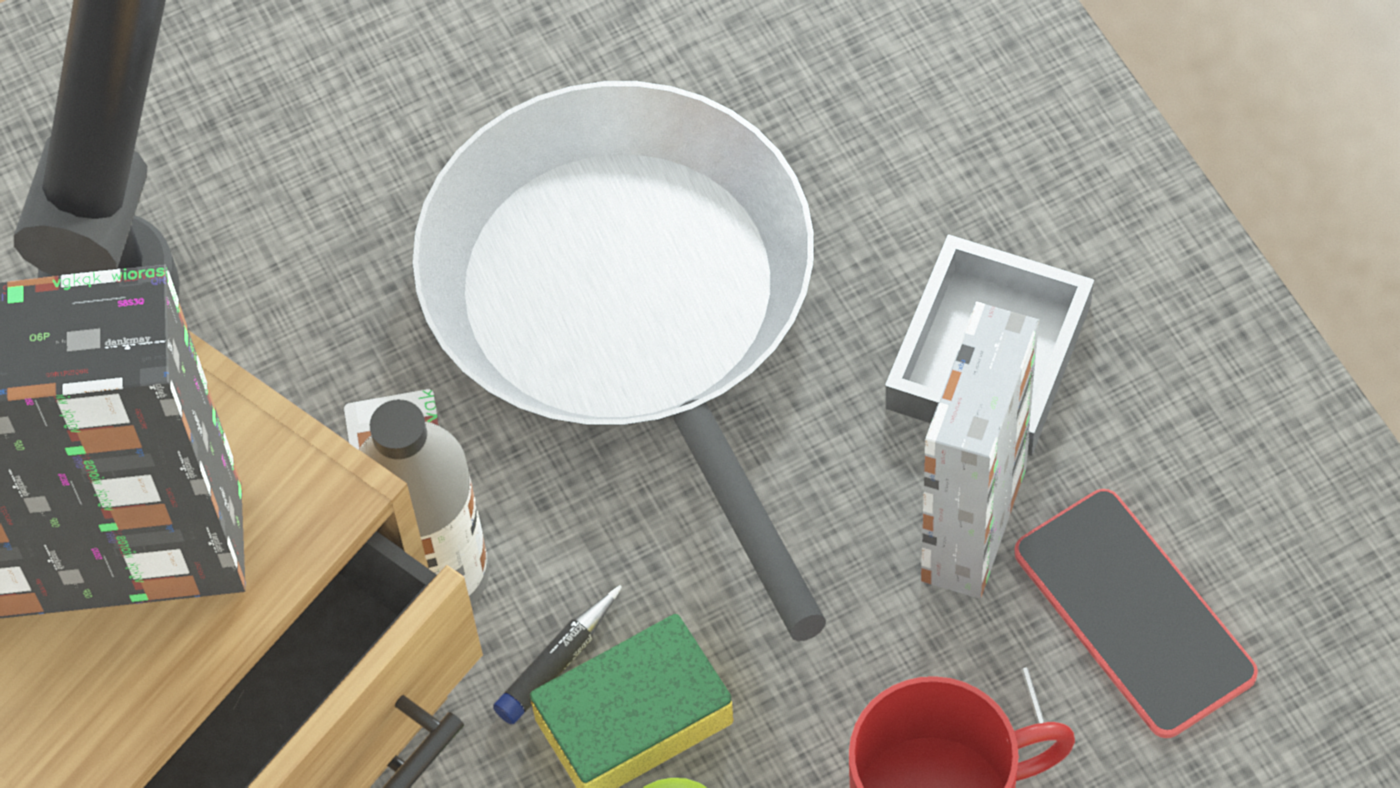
**depth from camera for the phone at 1135,613
Answer in m. Digits only.**
1.96

**depth from camera for the pan at 624,275
Answer in m. Digits only.**
2.09

**depth from camera for the spot at pixel 1377,486
Answer in m. Digits only.**
2.00

**depth from camera for the marker at 552,660
Answer in m. Digits only.**
1.95

**depth from camera for the spot at pixel 879,34
Answer in m. Digits only.**
2.17

